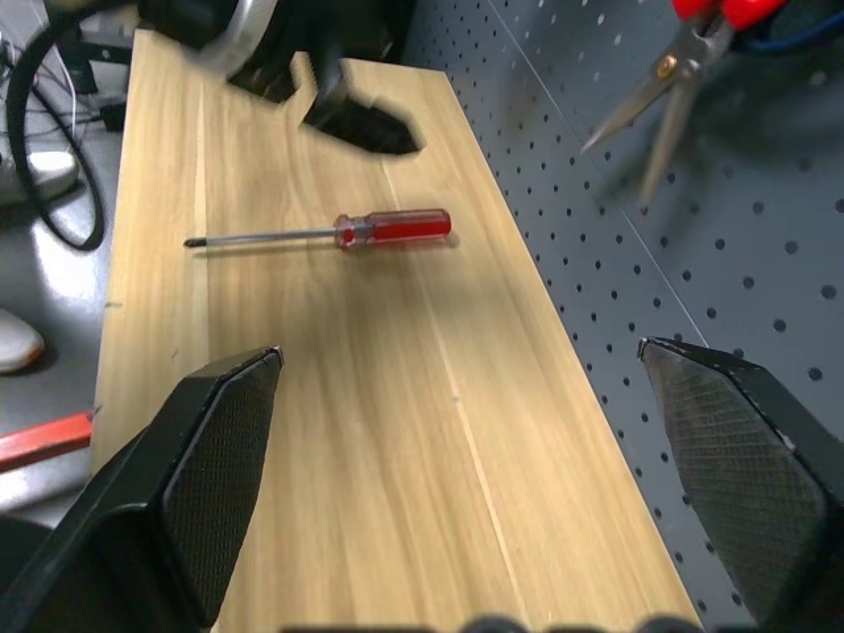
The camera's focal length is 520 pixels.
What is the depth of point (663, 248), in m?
0.285
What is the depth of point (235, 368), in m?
0.085
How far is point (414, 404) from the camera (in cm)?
30.4
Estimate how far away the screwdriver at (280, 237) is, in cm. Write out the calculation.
Real span ≈ 18.1 cm
Opposite edges: (185, 246), (450, 222)
Apparent span = sqrt((450 - 185)^2 + (246 - 222)^2) = 266 px
Distance from the camera = focal length * real span / apparent span = 520 * 18.1 / 266 = 35.4 cm
